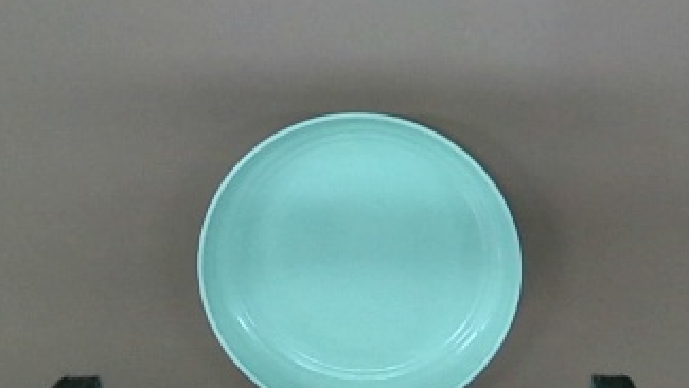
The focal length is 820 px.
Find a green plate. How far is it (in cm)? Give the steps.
Location: (359, 263)
Opposite edges: (200, 267), (520, 267)
Size in the image = 520 - 200 = 320 px
Physical size ≈ 19.5 cm
Distance = focal length · physical size / size in the image = 820 · 19.5 / 320 = 50.0 cm
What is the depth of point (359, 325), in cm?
52.5
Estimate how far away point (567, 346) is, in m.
0.531
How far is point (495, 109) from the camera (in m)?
0.510
